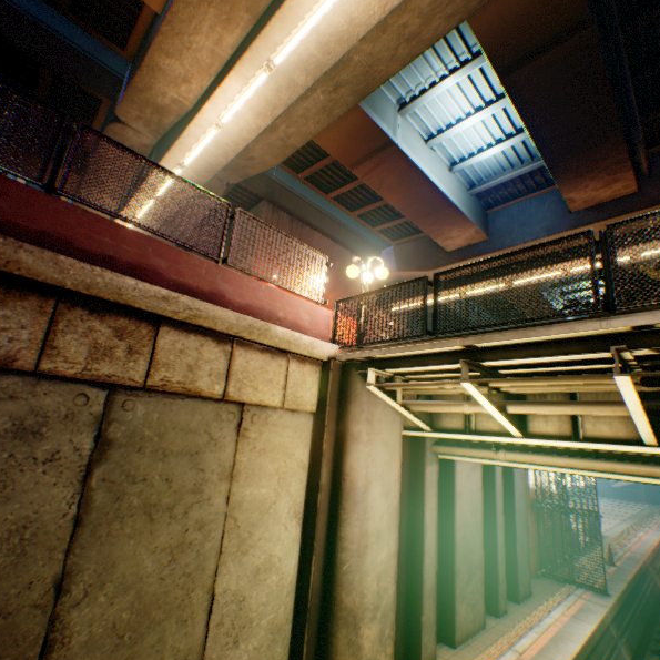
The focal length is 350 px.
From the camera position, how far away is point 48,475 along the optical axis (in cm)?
423

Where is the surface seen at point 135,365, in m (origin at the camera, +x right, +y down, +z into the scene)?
(-2.69, 0.50, 5.00)

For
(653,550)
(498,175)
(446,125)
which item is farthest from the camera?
(653,550)

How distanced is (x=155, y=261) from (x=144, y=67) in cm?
706

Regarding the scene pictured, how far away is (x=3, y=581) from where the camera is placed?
12.6 feet

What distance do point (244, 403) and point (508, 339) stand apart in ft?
14.1

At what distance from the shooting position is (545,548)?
13201 mm

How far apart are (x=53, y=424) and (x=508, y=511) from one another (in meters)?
12.5

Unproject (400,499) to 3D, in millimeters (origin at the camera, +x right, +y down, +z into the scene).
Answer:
(1610, 3845, 7925)

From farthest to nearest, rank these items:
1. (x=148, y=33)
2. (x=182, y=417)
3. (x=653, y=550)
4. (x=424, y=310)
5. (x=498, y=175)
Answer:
(x=653, y=550)
(x=498, y=175)
(x=148, y=33)
(x=424, y=310)
(x=182, y=417)

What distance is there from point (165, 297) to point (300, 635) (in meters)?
6.03

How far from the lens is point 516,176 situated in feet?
46.9

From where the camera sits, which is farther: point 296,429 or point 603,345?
point 296,429

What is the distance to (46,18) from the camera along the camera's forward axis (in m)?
12.2

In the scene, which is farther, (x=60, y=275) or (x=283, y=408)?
(x=283, y=408)

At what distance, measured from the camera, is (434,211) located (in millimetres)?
15009

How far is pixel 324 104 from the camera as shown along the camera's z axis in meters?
9.77

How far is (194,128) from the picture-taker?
1024 cm

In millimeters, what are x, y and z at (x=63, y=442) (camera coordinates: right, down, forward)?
(-3227, 1365, 4379)

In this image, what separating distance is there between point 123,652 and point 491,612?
9.65 meters

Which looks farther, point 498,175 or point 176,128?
point 498,175

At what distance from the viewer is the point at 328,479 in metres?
6.74

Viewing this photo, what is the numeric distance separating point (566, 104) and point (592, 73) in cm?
91
